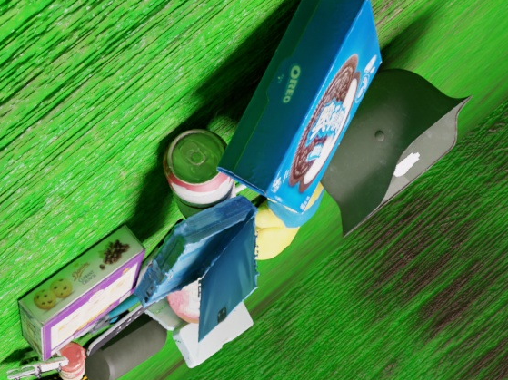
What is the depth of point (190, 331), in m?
1.377
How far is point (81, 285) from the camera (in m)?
0.924
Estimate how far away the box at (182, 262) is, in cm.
91.4
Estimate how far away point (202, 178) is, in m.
0.826
